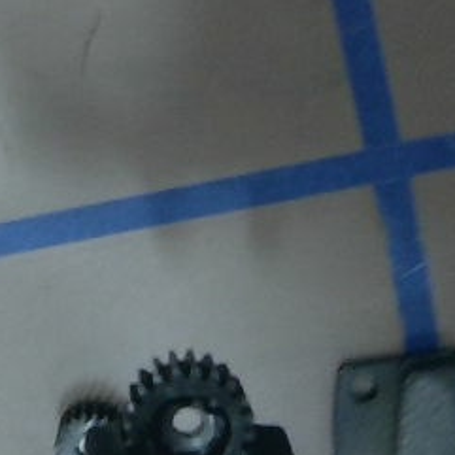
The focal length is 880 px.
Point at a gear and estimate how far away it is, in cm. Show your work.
Position in the image: (191, 412)
Edge pixels: (127, 421), (252, 421)
Apparent size = 252 - 127 = 125 px
Actual size ≈ 2.2 cm
Depth = focal length × actual size / apparent size = 880 × 2.2 / 125 = 15.5 cm
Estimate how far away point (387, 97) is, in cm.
23.6
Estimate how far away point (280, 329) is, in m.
0.255
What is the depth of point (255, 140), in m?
0.244
